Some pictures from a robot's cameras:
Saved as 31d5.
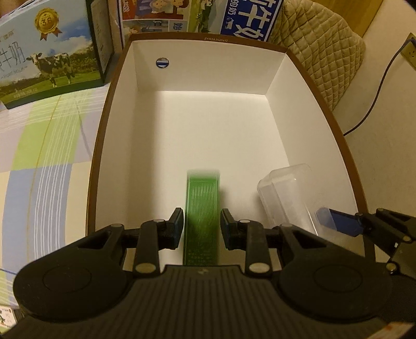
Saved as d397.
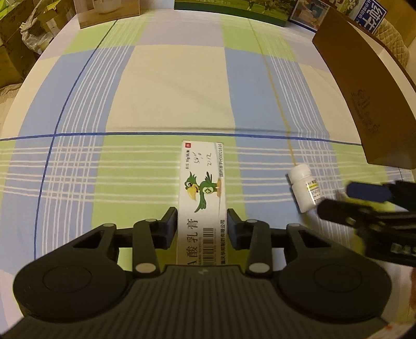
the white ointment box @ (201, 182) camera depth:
0.154m
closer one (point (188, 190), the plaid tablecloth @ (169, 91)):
point (188, 190)
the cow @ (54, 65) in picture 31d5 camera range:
0.232m
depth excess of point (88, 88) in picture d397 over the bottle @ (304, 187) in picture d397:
0.041m
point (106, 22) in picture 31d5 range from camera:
0.263m
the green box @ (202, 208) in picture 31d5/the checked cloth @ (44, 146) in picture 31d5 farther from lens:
the checked cloth
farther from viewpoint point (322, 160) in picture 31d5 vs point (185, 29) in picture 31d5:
point (185, 29) in picture 31d5
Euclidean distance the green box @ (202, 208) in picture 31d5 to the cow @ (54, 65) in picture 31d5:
0.344m
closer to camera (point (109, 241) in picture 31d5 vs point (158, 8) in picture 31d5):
point (109, 241) in picture 31d5
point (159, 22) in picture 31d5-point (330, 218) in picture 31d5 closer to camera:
point (330, 218) in picture 31d5
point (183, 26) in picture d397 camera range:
0.295m
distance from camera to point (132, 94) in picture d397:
0.218m
